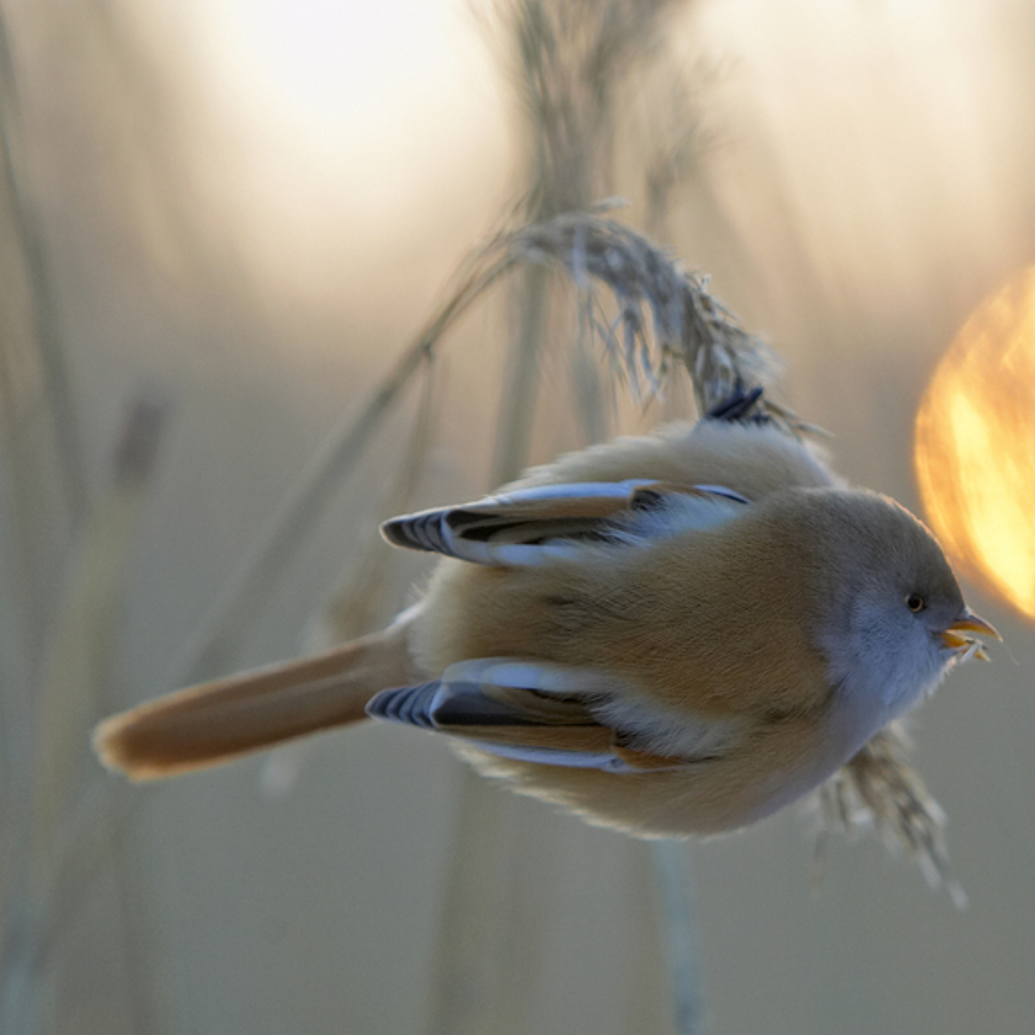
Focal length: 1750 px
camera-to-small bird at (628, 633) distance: 0.291 metres
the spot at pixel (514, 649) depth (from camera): 0.298 metres
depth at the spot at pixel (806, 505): 0.291 metres
